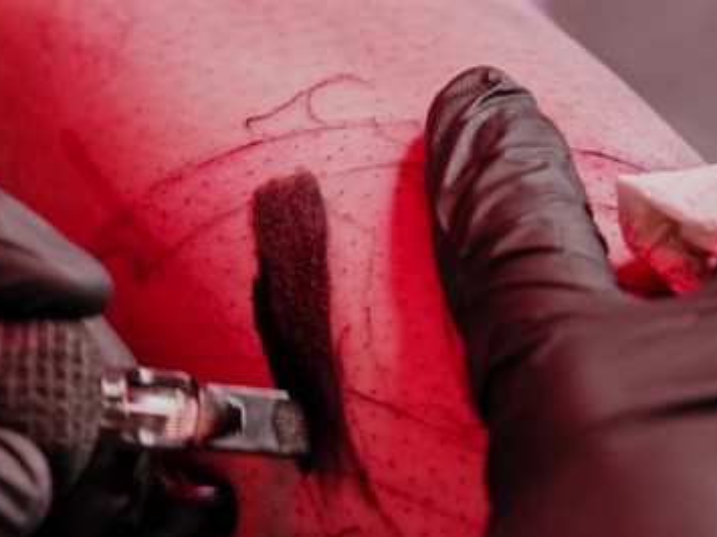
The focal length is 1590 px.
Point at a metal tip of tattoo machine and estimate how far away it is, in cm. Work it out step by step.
Location: (200, 414)
Edges: (104, 400), (308, 431)
Apparent size = √((308 − 104)² + (431 − 400)²) = 206 px
Actual size ≈ 3.6 cm
Depth = focal length × actual size ÷ apparent size = 1590 × 3.6 ÷ 206 = 27.8 cm
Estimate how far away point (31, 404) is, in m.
0.254
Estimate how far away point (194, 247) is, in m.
0.313
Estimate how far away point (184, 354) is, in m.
0.315
